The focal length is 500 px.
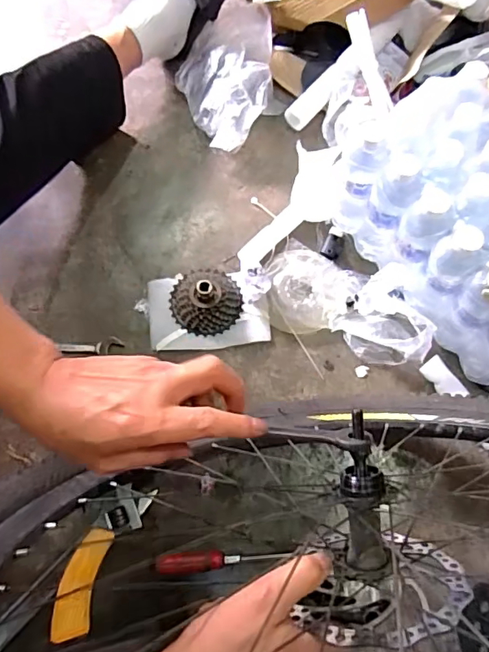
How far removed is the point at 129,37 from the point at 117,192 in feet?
0.772

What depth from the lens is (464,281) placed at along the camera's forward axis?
60.2 cm

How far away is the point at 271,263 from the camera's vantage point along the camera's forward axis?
79.9cm

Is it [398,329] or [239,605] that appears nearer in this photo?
[239,605]

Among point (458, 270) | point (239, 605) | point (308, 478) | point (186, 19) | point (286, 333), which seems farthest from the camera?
point (186, 19)

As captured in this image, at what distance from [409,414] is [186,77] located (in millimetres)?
681

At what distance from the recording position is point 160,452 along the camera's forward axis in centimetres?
39.2

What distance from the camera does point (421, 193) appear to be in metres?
0.618

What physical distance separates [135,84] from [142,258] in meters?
0.354

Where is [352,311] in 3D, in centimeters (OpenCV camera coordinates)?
(16.7, -2.1, 76.1)

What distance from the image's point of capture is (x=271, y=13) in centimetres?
89.5

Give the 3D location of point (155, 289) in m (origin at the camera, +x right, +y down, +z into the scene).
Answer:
(-0.133, -0.054, 0.785)

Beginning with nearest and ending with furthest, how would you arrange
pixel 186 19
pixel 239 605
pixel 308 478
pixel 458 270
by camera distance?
pixel 239 605
pixel 458 270
pixel 308 478
pixel 186 19

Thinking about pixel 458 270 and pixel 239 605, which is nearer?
pixel 239 605

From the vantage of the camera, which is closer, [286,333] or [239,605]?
[239,605]

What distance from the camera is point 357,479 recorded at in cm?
36.8

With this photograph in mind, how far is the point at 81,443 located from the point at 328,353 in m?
0.464

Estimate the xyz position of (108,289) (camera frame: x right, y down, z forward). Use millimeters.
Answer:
(-203, -55, 791)

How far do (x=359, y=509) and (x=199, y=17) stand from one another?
32.58 inches

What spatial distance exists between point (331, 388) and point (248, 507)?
0.204 meters

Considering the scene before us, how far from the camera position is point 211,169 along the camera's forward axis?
2.830ft

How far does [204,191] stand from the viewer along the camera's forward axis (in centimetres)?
85.3

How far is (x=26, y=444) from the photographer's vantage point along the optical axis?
0.716 m
